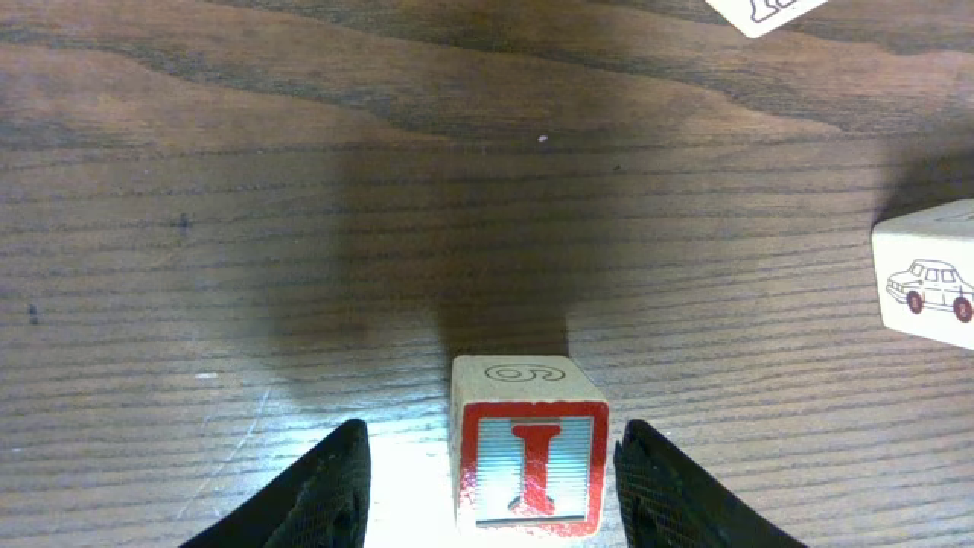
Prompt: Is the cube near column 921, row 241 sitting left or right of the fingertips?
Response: right

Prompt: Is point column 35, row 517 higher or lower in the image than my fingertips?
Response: lower

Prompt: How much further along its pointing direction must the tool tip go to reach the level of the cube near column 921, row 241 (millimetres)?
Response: 39 millimeters

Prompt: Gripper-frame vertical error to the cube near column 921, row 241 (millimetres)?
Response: 28 millimeters up

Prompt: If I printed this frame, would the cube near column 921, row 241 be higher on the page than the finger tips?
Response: yes

